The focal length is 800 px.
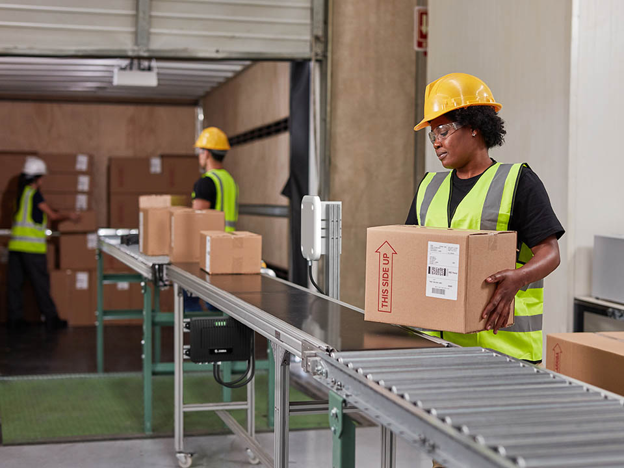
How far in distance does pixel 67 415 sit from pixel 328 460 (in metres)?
1.86

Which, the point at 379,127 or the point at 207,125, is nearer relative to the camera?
the point at 379,127

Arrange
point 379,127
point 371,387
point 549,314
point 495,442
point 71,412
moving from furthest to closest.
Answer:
1. point 379,127
2. point 71,412
3. point 549,314
4. point 371,387
5. point 495,442

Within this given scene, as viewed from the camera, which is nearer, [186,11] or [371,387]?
[371,387]

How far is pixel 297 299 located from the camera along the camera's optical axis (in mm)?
3193

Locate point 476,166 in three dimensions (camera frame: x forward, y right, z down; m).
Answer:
(2.61, 0.54, -0.22)

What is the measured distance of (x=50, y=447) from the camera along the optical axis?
4.56 metres

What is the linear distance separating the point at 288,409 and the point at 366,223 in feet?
11.8

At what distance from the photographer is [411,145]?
6318 millimetres

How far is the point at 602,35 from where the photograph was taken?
4.10 metres

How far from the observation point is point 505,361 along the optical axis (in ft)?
6.76

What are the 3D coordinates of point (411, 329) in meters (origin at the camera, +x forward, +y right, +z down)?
(2.47, 0.31, 0.29)

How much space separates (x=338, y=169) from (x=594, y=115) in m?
2.48

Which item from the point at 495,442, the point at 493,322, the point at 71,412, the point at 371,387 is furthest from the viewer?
the point at 71,412

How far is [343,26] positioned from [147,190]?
4.65 m

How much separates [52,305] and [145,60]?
279cm

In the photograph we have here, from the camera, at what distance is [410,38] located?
625 centimetres

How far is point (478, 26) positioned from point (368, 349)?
3.34m

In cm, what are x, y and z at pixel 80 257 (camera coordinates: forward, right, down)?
(902, -256, 26)

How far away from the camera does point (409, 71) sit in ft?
20.6

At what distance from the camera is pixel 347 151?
6237 millimetres

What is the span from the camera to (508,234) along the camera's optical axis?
2.21 meters

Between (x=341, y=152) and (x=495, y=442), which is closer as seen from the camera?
(x=495, y=442)
